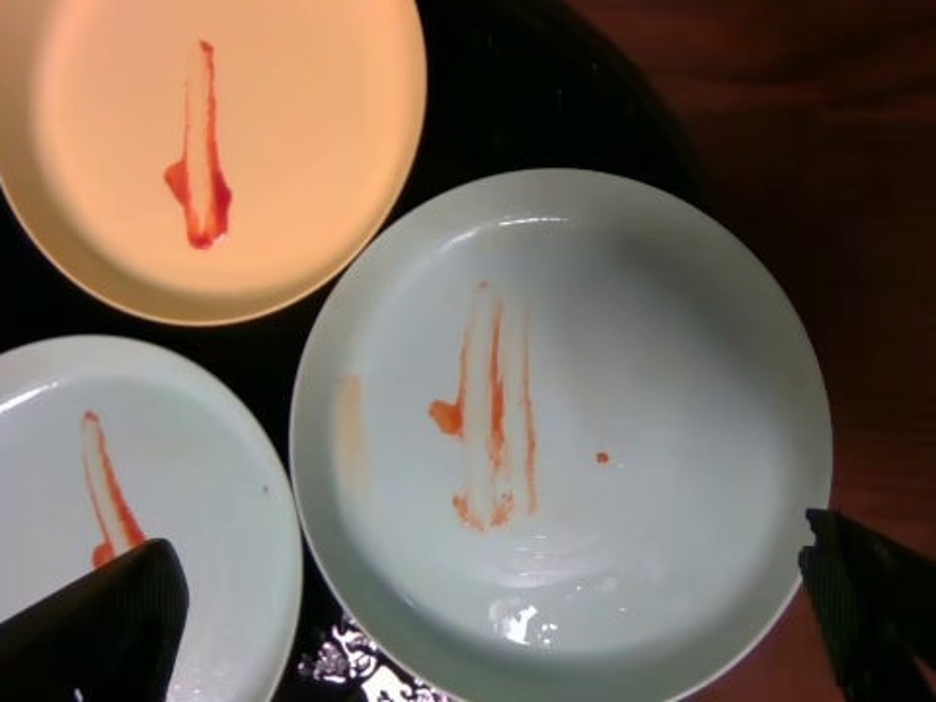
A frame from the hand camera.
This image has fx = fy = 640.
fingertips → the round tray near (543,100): 8.4 inches
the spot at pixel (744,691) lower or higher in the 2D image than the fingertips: lower
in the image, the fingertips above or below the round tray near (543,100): below
